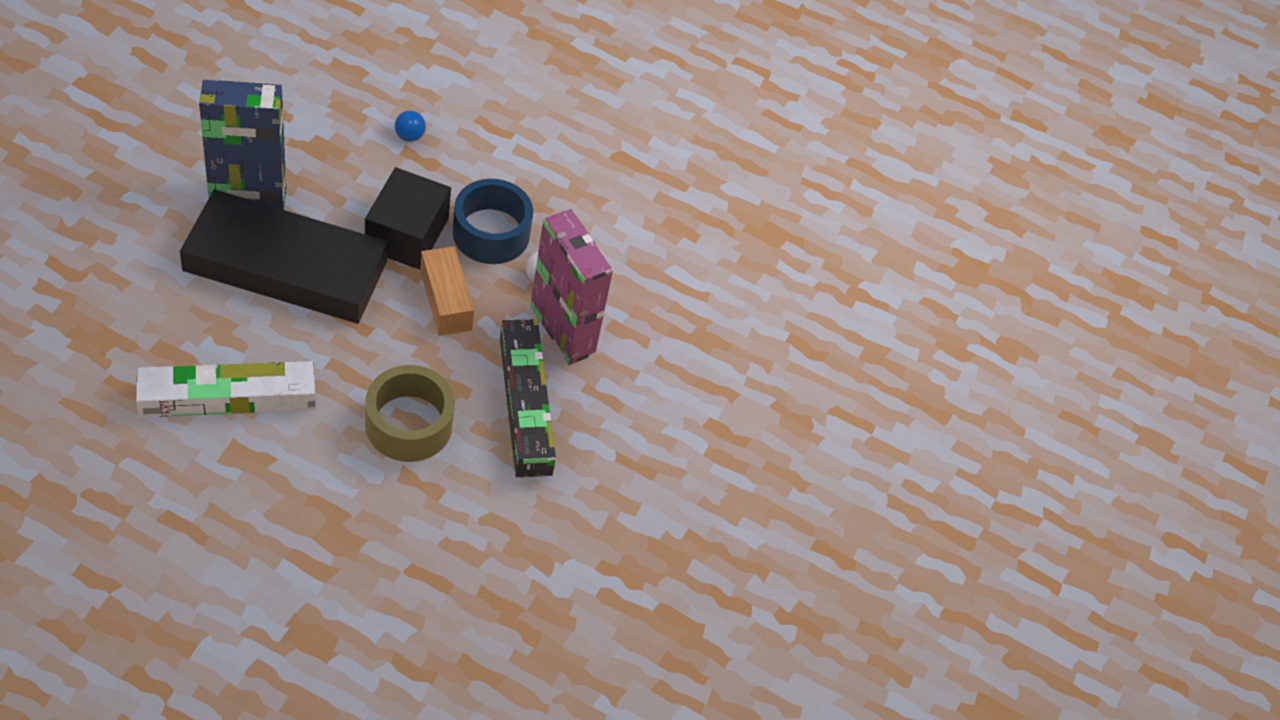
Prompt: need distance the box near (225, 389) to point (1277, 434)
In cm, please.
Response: 126 cm

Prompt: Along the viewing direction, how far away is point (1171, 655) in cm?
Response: 194 cm

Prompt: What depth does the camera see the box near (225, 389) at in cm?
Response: 192 cm

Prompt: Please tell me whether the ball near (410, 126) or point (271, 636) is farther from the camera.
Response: the ball near (410, 126)

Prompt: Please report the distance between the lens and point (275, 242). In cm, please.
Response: 203 cm

